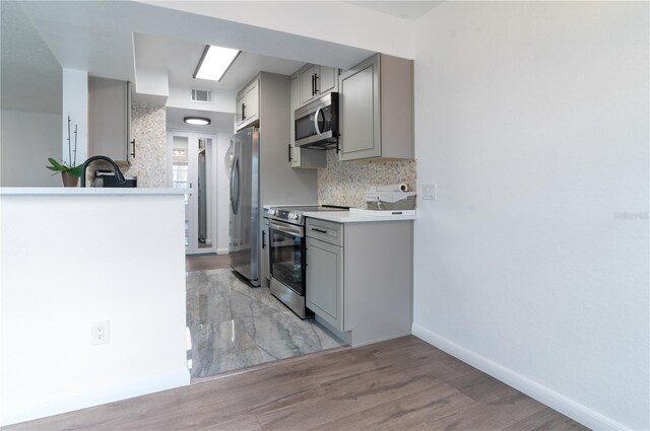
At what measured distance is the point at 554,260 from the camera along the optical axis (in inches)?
67.7

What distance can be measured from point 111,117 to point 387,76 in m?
2.80

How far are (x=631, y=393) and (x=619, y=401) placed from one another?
0.22 feet

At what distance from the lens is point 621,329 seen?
4.84ft

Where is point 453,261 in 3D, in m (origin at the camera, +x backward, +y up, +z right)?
(-2.31, -0.31, 0.87)

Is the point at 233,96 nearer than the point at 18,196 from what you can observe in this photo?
No

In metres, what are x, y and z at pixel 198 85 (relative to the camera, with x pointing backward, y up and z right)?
(-4.75, 1.80, -1.75)

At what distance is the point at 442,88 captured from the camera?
7.77ft

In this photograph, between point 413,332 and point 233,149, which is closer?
point 413,332

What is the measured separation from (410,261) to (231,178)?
2688 mm

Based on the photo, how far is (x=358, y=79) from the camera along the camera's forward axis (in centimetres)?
273

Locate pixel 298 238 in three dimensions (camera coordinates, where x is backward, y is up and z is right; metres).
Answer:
(-3.00, -0.20, -0.24)

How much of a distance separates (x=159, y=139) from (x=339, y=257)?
11.1 feet

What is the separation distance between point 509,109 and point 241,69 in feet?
9.98

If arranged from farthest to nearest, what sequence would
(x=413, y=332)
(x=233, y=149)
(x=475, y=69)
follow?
(x=233, y=149)
(x=413, y=332)
(x=475, y=69)

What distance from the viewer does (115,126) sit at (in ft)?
11.5

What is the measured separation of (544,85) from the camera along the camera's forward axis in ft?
5.72

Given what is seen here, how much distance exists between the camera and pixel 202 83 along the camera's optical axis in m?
4.63

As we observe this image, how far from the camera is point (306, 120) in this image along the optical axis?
345 cm

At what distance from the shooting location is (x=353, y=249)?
2.41 metres

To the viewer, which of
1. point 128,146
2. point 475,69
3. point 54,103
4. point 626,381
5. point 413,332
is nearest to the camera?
point 626,381

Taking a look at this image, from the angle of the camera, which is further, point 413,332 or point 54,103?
point 54,103

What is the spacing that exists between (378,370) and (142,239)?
1548 millimetres
